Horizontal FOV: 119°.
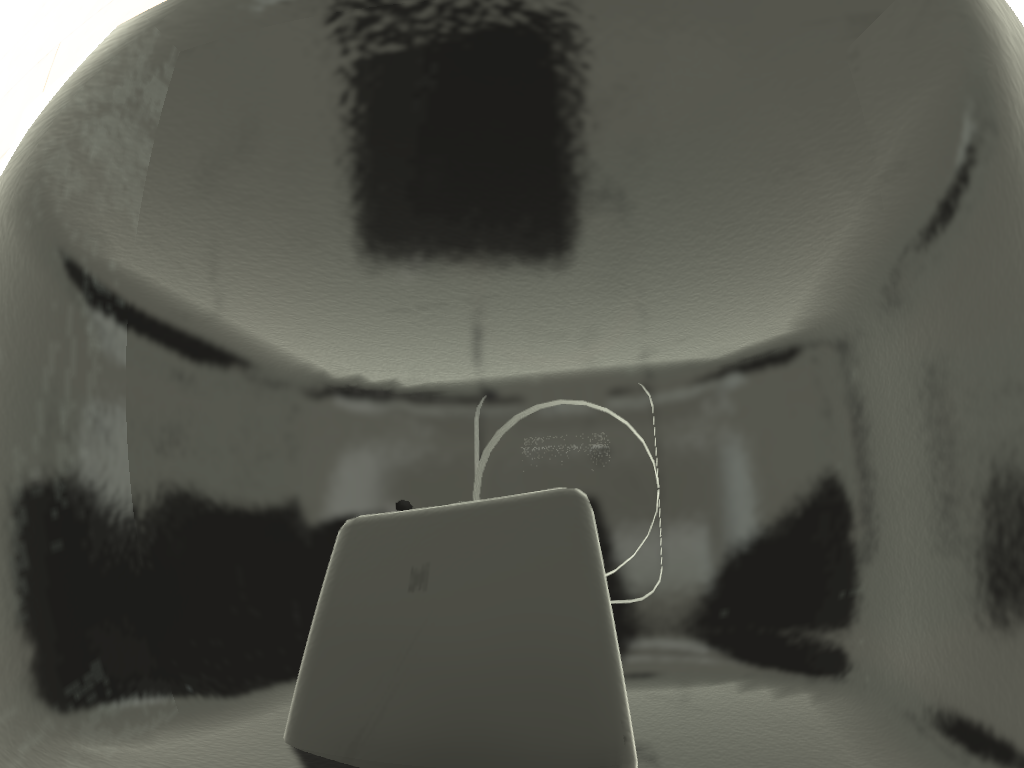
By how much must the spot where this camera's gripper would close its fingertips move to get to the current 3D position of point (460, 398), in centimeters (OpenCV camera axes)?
(-0.8, -0.3, -9.0)

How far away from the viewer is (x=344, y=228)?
3.0 cm

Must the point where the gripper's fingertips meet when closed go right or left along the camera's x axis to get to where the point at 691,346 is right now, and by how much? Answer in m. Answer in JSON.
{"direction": "right", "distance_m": 0.020}

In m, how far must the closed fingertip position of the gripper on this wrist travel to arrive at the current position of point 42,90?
0.672

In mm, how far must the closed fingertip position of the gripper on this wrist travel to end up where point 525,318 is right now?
113

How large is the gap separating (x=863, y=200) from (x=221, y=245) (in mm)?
44

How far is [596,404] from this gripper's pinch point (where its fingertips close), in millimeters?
94

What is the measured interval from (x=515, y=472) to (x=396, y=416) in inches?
0.73

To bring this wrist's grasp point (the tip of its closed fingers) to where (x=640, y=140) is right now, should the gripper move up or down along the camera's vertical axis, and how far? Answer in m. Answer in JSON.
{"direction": "up", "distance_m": 0.017}

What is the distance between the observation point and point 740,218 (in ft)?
0.094

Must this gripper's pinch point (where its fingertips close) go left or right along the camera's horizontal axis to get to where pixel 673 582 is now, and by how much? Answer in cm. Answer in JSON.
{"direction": "right", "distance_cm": 2.0}

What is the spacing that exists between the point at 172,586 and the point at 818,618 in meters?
0.067

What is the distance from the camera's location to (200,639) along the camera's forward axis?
39 mm

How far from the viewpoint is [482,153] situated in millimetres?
24

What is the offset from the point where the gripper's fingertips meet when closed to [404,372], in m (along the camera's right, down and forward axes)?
(-0.014, -0.006, -0.097)

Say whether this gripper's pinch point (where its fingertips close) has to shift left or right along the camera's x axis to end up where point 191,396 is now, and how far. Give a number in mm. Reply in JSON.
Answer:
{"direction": "left", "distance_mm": 34}

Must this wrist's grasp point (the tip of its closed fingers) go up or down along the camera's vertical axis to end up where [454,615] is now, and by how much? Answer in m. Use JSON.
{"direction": "down", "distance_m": 0.017}

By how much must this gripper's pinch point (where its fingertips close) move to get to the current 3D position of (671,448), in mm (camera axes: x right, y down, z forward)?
(20, 4, -97)

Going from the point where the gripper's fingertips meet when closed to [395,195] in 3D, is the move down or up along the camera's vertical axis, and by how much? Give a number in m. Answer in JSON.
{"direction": "up", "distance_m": 0.016}

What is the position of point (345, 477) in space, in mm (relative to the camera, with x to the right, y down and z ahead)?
(-22, 13, 63)
